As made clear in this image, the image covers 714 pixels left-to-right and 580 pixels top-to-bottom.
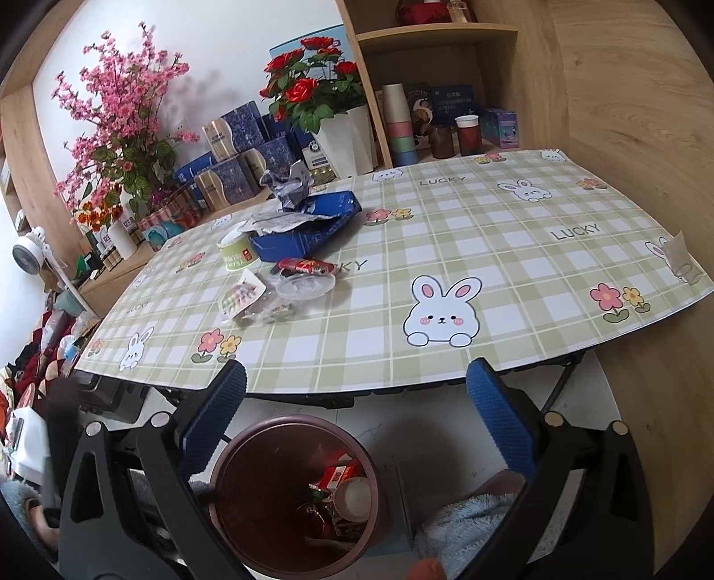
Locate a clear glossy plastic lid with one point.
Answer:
(306, 285)

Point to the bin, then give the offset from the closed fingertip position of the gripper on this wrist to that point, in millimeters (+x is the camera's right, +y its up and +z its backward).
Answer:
(250, 451), offset (-177, -235, -238)

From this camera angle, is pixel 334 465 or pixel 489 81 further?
pixel 489 81

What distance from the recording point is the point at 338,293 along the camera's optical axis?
1.040 ft

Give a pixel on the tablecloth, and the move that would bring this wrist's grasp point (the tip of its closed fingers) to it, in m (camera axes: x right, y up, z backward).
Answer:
(446,249), offset (0.109, 0.082, -0.198)

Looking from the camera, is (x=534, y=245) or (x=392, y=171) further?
(x=392, y=171)

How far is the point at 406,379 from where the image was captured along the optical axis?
0.211 metres

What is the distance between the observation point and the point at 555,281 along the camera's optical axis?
0.236 metres

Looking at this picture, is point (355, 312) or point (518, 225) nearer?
point (355, 312)

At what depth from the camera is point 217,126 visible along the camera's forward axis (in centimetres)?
74.5

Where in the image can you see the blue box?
(312,232)

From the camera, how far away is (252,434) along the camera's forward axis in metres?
0.366

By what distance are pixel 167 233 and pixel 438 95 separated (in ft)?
3.481

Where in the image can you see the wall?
(625, 133)

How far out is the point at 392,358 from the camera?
231 millimetres

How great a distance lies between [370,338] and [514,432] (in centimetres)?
19.1

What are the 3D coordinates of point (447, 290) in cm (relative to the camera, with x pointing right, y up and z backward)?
(9.3, -0.5, -27.3)

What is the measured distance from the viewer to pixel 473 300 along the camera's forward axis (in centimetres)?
25.3

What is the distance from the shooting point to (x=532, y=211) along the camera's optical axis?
0.345m

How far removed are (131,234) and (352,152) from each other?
4.163ft

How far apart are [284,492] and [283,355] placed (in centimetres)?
38.1

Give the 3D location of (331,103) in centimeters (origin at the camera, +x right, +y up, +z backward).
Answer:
(-6.2, 43.7, -55.3)
